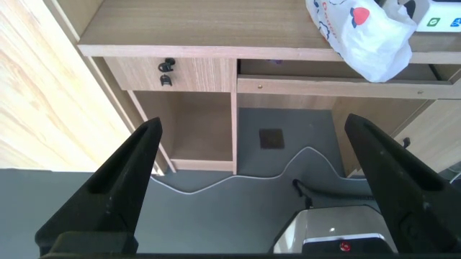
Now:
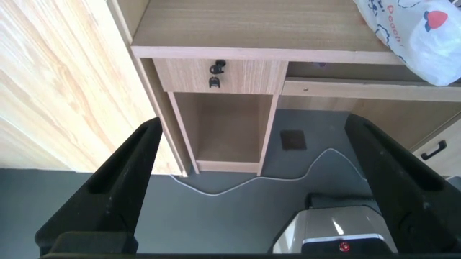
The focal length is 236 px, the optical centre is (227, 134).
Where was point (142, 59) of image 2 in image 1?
[94, 58]
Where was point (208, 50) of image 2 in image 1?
[154, 48]
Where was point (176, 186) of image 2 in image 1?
[155, 185]
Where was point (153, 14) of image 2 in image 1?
[105, 13]
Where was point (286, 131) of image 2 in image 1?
[264, 130]
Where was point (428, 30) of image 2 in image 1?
[354, 26]
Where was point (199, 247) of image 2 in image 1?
[172, 245]
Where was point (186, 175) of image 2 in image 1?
[162, 174]
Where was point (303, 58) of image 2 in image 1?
[248, 55]
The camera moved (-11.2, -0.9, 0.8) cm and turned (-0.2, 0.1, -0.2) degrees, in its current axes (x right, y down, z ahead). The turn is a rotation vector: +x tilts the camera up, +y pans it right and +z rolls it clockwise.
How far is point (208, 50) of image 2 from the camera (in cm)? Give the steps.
Match in image 1: (154, 48)
Lens distortion: small
Corrected for the turn = (154, 48) rotated by (0.2, -0.1, 0.2) degrees = (154, 47)
Disparity in x = 154 - 208 = -54 px
Pixels from centre = 154 - 227 = -73 px
Depth = (focal length × move right - pixels from centre × move ahead) / disparity = (236 × (-11.2) - (-73) × 0.8) / (-54) = (-2643.2 - (-58.4)) / (-54) = -2584.8 / (-54) = 47.9 cm
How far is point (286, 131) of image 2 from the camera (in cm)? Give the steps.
Match in image 1: (264, 130)
Lens distortion: small
Corrected for the turn = (264, 130) rotated by (0.2, -0.1, 0.2) degrees = (264, 129)
Disparity in x = 264 - 286 = -22 px
Pixels from centre = 264 - 227 = 37 px
Depth = (focal length × move right - pixels from centre × move ahead) / disparity = (236 × (-11.2) - 37 × 0.8) / (-22) = (-2643.2 - 29.6) / (-22) = -2672.8 / (-22) = 121.5 cm
